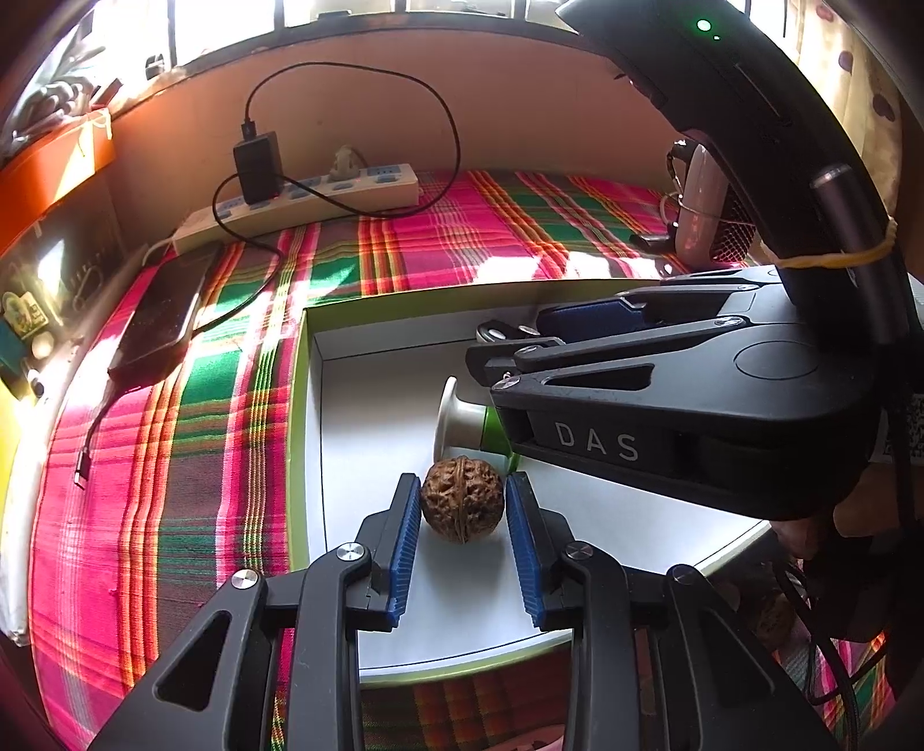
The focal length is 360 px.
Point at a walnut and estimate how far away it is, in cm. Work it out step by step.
Position in the image: (463, 491)
Edges: (459, 456), (465, 542)
Span in pixels = sqrt((465 - 459)**2 + (542 - 456)**2) = 86 px
Actual span ~ 2.8 cm
Depth = focal length * actual span / span in pixels = 360 * 2.8 / 86 = 11.7 cm
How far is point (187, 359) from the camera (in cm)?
17.3
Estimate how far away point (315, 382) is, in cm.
15.1
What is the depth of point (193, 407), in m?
0.152
